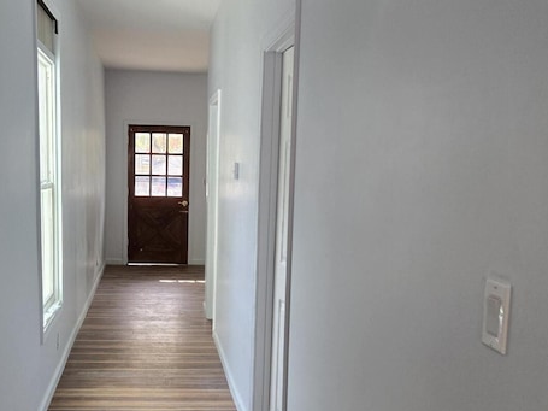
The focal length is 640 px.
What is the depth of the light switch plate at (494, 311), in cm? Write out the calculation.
Endpoints: (498, 279), (494, 351)
Physical size ≈ 11.7 cm
Size in pixels = sqrt((498 - 494)^2 + (351 - 279)^2) = 72 px
Distance = focal length * physical size / size in pixels = 640 * 11.7 / 72 = 104.0 cm
